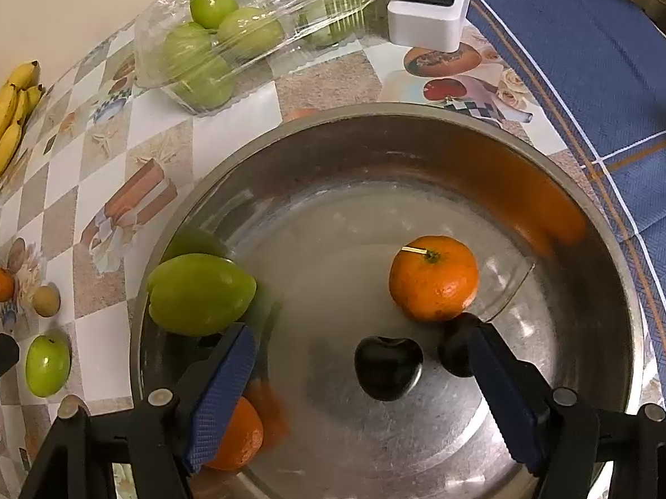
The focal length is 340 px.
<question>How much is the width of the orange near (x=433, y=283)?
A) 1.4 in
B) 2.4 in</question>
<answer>A) 1.4 in</answer>
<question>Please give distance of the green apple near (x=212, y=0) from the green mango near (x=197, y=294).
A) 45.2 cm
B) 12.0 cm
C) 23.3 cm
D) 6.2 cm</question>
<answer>C) 23.3 cm</answer>
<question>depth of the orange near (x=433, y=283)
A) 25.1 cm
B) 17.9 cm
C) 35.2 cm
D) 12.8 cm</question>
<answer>D) 12.8 cm</answer>
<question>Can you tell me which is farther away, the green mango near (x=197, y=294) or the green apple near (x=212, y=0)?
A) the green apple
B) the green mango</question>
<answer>A) the green apple</answer>
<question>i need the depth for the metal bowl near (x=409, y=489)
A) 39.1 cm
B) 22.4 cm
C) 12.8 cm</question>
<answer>C) 12.8 cm</answer>
